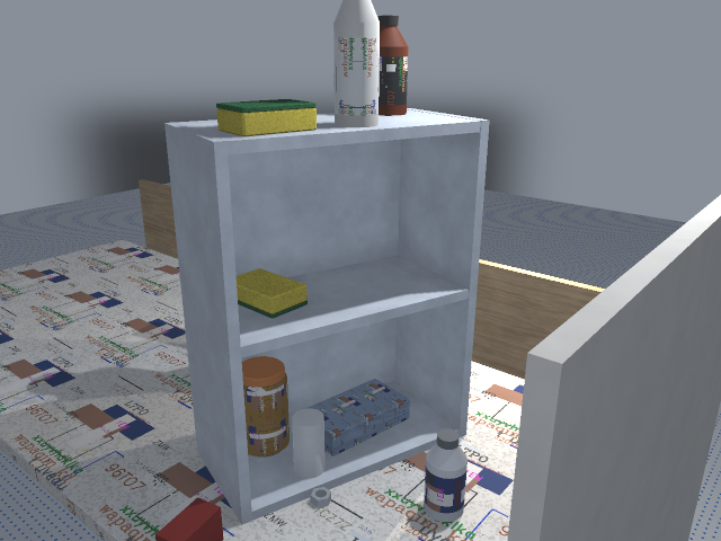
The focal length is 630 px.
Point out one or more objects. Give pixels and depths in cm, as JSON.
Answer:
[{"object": "bottle", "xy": [392, 68], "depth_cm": 90.8}, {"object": "sponge", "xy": [269, 293], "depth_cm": 86.0}, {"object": "cylinder", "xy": [309, 443], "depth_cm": 91.0}, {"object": "jar", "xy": [266, 406], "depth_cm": 94.2}]

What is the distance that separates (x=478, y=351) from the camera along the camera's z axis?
1.397m

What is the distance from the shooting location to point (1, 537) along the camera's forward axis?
1.726 metres

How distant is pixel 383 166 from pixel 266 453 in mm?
495

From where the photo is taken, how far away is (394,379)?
1198 mm

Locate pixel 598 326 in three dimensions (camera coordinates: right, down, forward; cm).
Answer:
(14.5, 3.4, 38.3)

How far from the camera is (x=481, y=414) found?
1120mm

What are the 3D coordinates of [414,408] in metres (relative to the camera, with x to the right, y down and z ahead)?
(0.094, 0.243, 1.109)

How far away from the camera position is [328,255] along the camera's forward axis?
1035 mm

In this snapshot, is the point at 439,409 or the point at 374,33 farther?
the point at 439,409

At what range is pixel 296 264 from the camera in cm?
100.8

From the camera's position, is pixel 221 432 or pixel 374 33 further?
pixel 221 432

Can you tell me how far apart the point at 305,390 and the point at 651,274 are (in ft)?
2.388

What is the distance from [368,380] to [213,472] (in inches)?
13.26

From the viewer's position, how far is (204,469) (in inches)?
38.29

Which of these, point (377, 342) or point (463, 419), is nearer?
point (463, 419)

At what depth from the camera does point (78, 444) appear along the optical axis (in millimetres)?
1030

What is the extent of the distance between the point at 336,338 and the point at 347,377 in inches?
3.36
